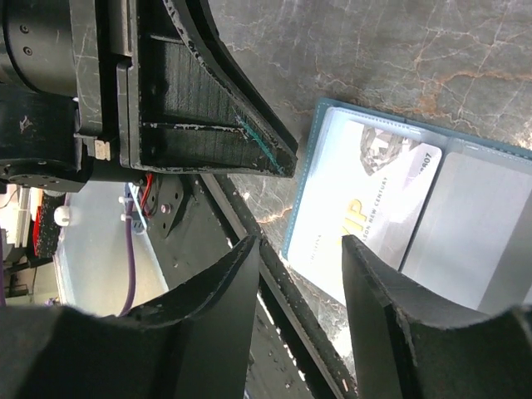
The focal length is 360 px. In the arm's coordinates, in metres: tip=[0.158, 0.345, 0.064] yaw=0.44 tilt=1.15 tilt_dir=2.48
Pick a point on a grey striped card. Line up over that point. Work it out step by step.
Grey striped card: at (505, 233)
Going straight down, the gripper lands at: (376, 238)
Gap right in the image ≈ 0.064 m
Gap up in the image ≈ 0.004 m
Image right, in the arm's axes = (cos(yaw), sin(yaw)) = (cos(0.44), sin(0.44)) = (0.905, 0.426)
Image up, in the arm's axes = (-sin(yaw), cos(yaw)) = (-0.426, 0.905)
Move = gap right × image right + gap up × image up = 0.064 × (0.905, 0.426) + 0.004 × (-0.426, 0.905) = (0.056, 0.031) m
Goal = tip + move = (0.158, 0.345) + (0.056, 0.031) = (0.214, 0.376) m
Length of the move = √(0.056² + 0.031²) = 0.064 m
Lined up already (within 0.02 m)? 0.064 ≥ 0.02, so no
